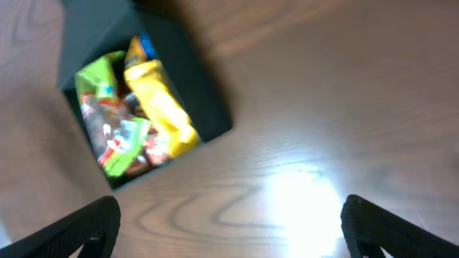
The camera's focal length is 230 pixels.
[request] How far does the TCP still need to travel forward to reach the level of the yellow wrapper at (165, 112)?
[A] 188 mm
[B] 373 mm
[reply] [A] 188 mm
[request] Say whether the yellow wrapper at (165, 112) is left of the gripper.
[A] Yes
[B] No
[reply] [A] Yes
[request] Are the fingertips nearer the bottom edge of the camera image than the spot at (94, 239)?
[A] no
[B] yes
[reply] [A] no
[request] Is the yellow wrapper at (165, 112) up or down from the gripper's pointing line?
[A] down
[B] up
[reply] [A] down
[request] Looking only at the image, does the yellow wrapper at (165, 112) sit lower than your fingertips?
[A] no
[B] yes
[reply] [A] no
